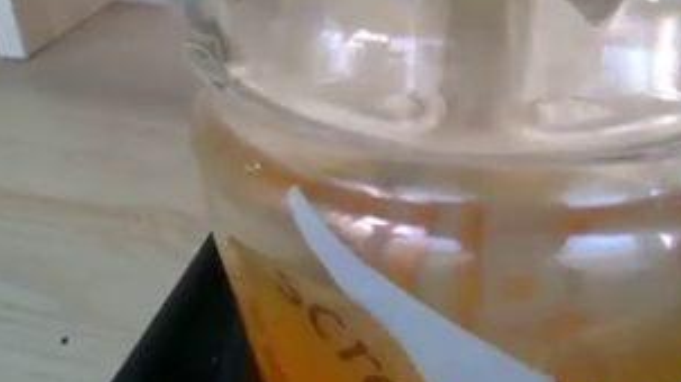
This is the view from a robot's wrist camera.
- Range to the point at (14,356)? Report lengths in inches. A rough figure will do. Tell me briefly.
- Relative to the camera, the point at (14,356) sits at a depth of 11 in.
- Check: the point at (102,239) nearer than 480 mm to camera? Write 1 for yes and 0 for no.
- 1
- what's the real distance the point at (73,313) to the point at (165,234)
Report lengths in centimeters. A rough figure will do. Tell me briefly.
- Measured in 3D, the distance from the point at (73,313) to the point at (165,234) is 6 cm.
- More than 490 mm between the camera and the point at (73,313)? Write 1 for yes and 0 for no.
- 0
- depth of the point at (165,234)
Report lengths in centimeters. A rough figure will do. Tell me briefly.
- The point at (165,234) appears at a camera distance of 35 cm.
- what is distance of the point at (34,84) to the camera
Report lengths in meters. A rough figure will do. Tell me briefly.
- The depth of the point at (34,84) is 0.47 m.
